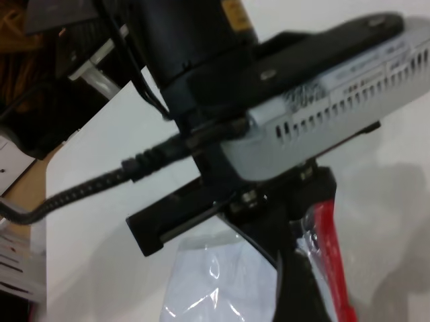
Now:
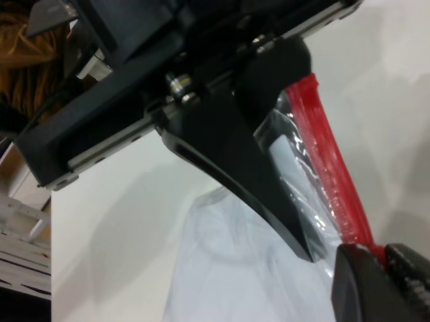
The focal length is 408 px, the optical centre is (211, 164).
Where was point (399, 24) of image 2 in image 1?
[400, 132]
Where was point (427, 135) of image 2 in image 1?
[417, 235]
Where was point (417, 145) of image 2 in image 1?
[408, 242]
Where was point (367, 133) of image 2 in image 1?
[368, 222]
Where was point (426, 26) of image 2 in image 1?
[423, 140]
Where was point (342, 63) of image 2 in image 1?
[349, 153]
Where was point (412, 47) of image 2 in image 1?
[410, 155]
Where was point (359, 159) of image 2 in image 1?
[360, 243]
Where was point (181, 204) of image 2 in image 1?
[191, 249]
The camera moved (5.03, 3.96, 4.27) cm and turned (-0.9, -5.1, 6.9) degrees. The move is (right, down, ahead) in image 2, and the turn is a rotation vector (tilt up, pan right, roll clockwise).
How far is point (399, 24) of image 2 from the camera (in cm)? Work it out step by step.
Match in image 1: (400, 132)
Lens distortion: small
Without the rotation = (400, 132) rotated by (0.9, 5.1, -6.9) degrees = (440, 98)
Disparity in y = 98 - 24 = 74 px
Pixels from centre = 98 - 164 = -66 px
Depth = (focal length · move down - pixels from centre · move ahead) / disparity = (408 · 3.96 - (-66) · 4.27) / 74 = (1615.68 - (-281.82)) / 74 = 1897.5 / 74 = 25.6 cm
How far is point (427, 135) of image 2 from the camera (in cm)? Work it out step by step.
Match in image 1: (417, 235)
Lens distortion: small
Without the rotation = (417, 235) rotated by (0.9, 5.1, -6.9) degrees = (471, 203)
Disparity in y = 203 - 135 = 68 px
Pixels from centre = 203 - 164 = 39 px
Depth = (focal length · move down - pixels from centre · move ahead) / disparity = (408 · 3.96 - 39 · 4.27) / 68 = (1615.68 - 166.53) / 68 = 1449.15 / 68 = 21.3 cm
